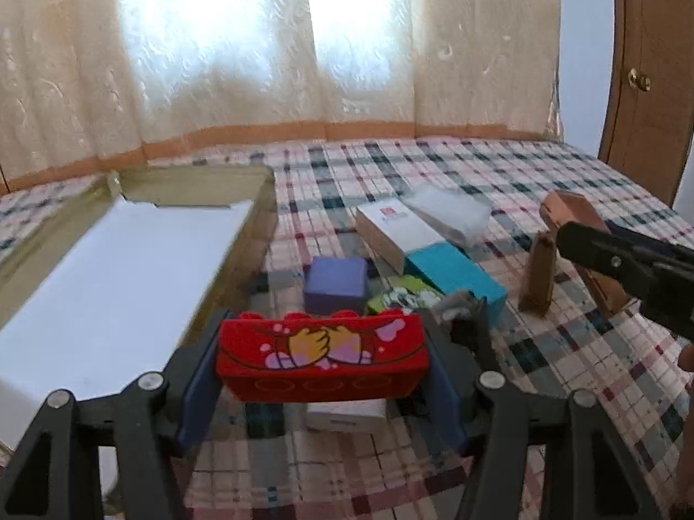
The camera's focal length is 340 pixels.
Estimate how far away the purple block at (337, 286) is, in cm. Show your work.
Actual span ≈ 4.0 cm
Opposite edges: (303, 286), (367, 286)
Apparent span = 367 − 303 = 64 px
Depth = focal length × actual span / apparent span = 340 × 4.0 / 64 = 21.2 cm
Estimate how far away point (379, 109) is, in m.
0.492
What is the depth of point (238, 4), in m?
0.375
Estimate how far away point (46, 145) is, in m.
0.407
